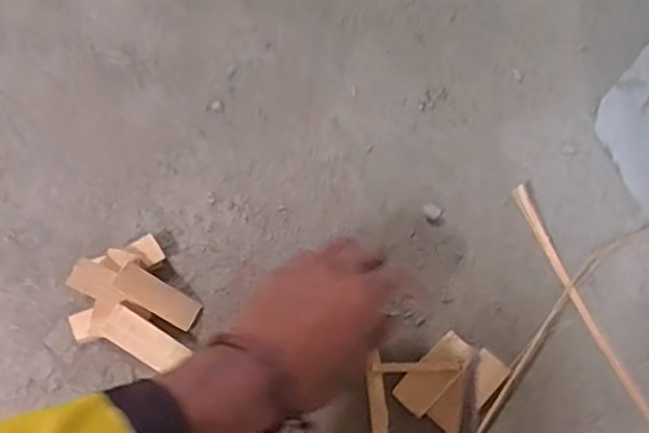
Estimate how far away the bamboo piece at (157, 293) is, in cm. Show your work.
Edge pixels: (117, 273), (195, 320)
Physical size ≈ 6.6 cm
Size in pixels = √((195 − 117)² + (320 − 273)²) = 91 px
Focal length ≈ 660 px
Distance from the camera = focal length × physical size ÷ size in pixels = 660 × 6.6 ÷ 91 = 47.9 cm
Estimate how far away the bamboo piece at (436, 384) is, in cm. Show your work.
Edge pixels: (465, 342), (403, 406)
Physical size ≈ 6.4 cm
Size in pixels = √((465 − 403)² + (406 − 342)²) = 89 px
Distance from the camera = focal length × physical size ÷ size in pixels = 660 × 6.4 ÷ 89 = 47.5 cm
